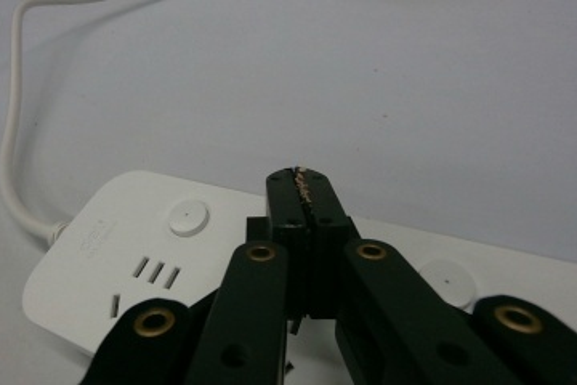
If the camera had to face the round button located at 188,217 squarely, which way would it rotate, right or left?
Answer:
left
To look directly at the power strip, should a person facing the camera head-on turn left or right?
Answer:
right
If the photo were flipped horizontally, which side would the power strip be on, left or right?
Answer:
right
